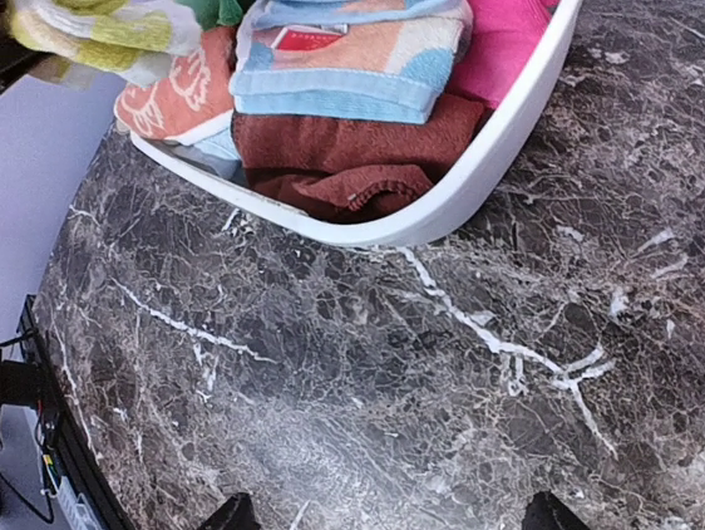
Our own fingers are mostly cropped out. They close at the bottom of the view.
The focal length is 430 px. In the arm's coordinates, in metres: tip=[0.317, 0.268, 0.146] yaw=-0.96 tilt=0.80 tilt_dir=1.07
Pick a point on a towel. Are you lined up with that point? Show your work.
Towel: pixel (383, 72)
Where the gripper would land if lowered straight down: (499, 457)
Gap right in the image ~ -0.024 m
Gap up in the image ~ 0.182 m
Image right, in the arm's axes = (cos(yaw), sin(yaw)) = (cos(-0.96), sin(-0.96)) = (0.574, -0.819)
Image up, in the arm's axes = (-sin(yaw), cos(yaw)) = (0.819, 0.574)
Move = gap right * image right + gap up * image up = -0.024 * (0.574, -0.819) + 0.182 * (0.819, 0.574) = (0.135, 0.124) m
Goal = tip + move = (0.317, 0.268) + (0.135, 0.124) = (0.452, 0.392) m
Distance to move = sqrt(0.135**2 + 0.124**2) = 0.183 m
Lined up (within 0.02 m)? 0.183 >= 0.02, so no
